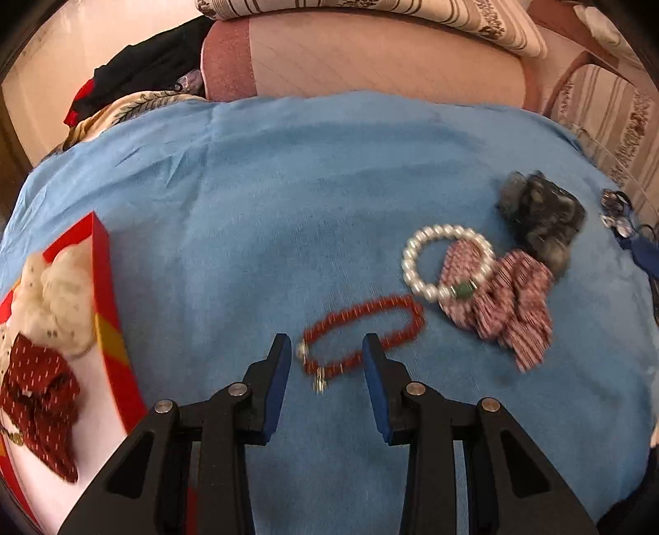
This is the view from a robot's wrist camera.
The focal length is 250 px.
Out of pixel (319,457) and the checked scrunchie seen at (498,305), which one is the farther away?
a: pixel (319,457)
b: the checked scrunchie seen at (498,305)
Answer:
b
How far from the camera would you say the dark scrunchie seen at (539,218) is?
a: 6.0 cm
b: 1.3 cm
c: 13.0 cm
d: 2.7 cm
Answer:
c
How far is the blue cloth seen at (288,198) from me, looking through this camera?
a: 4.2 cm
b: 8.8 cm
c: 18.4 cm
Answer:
c
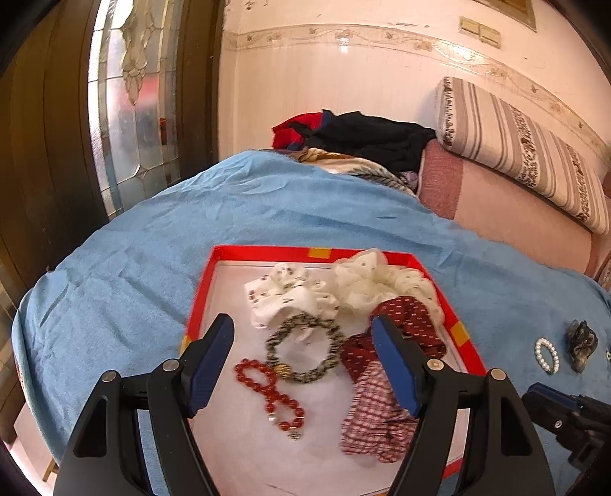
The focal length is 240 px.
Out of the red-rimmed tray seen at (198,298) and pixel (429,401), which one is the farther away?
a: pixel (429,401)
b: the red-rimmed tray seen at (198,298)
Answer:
b
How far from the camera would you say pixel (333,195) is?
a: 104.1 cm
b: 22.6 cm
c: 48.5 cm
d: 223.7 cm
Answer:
c
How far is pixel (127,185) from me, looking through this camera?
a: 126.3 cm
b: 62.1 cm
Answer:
b
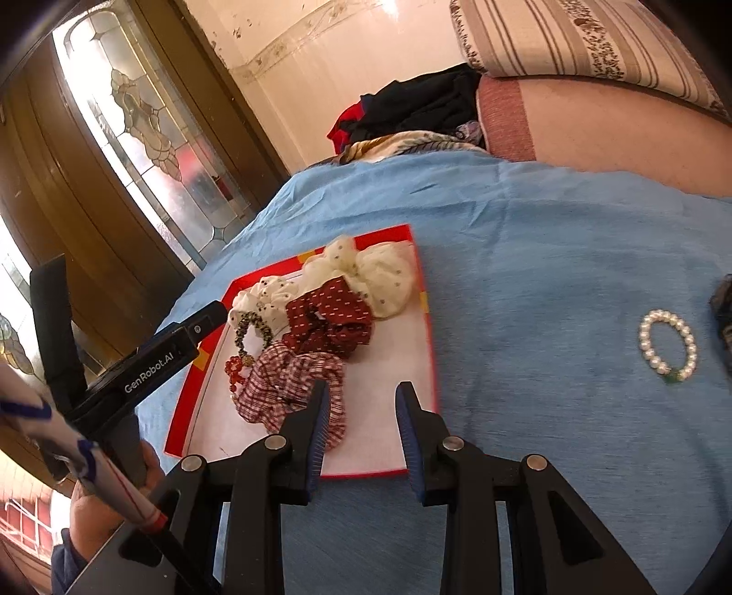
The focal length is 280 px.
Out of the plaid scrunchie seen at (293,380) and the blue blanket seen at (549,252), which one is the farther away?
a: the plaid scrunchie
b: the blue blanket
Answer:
b
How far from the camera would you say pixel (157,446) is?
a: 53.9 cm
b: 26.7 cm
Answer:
b
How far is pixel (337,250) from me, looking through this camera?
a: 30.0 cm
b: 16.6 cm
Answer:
a
